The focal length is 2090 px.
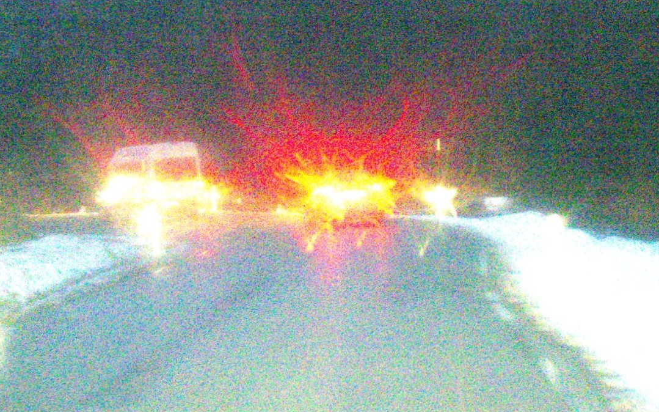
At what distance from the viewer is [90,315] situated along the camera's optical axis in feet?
77.8

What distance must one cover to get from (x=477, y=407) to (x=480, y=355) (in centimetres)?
410

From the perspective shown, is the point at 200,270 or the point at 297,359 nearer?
the point at 297,359

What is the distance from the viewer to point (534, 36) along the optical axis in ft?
213

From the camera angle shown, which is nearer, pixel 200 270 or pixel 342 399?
pixel 342 399

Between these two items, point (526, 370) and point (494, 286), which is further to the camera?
point (494, 286)

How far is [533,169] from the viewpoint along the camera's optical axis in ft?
204

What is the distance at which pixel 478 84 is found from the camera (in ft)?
212

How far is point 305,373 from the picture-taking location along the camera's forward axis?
16048mm

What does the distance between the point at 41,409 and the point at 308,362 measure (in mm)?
3033

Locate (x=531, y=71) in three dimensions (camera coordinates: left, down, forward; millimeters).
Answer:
(-6206, -4127, 64383)

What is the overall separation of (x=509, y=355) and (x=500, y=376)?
5.66 feet

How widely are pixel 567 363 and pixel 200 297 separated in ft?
77.1

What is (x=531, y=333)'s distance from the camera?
20.1 metres

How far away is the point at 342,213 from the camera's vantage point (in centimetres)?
5311

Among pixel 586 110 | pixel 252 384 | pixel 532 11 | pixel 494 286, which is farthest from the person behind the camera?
pixel 532 11

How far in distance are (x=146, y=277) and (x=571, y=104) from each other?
28.0m

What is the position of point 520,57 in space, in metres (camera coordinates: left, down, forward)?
(-6.04, -4.69, 66.22)

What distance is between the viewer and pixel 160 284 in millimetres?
39902

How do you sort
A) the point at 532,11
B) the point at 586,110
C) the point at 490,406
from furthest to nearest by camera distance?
1. the point at 532,11
2. the point at 586,110
3. the point at 490,406

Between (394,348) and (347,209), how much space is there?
117 ft

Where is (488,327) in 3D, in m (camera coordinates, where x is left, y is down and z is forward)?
(-1.56, 1.18, 20.50)

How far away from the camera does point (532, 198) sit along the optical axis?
203ft
